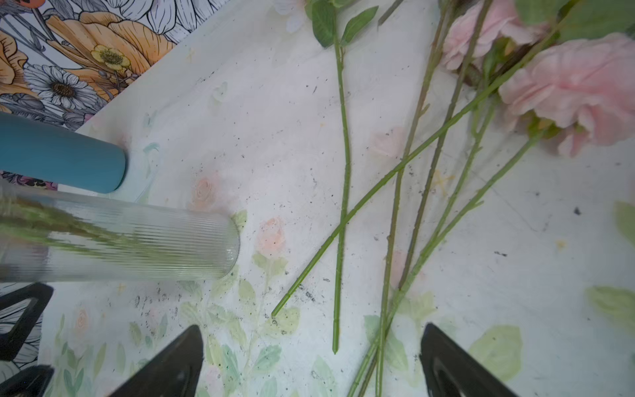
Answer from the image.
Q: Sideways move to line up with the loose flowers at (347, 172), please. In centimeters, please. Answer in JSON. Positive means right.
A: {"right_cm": 3.9}
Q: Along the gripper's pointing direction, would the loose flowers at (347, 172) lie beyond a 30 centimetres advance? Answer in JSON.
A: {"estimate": false}
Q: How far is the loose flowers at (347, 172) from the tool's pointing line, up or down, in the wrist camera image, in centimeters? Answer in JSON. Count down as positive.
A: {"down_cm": -0.7}
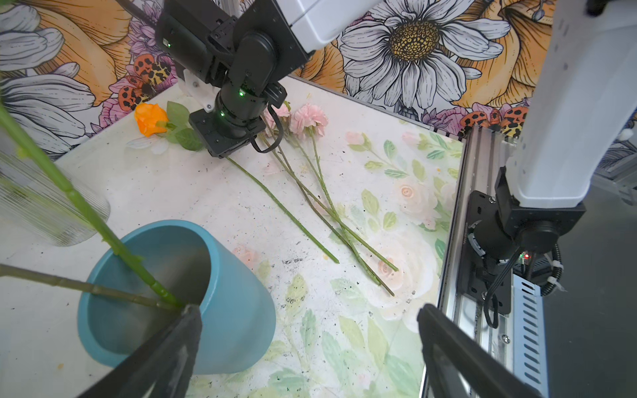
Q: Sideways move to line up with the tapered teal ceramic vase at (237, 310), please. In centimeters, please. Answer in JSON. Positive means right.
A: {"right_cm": -5.0}
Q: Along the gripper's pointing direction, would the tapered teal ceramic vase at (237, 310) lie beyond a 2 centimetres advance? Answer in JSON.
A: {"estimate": true}
